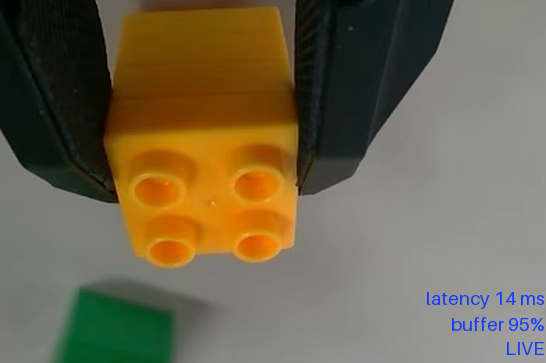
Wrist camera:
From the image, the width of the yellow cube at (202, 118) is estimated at 29mm.
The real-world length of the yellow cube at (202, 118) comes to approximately 45mm.
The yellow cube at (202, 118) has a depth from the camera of 85mm.
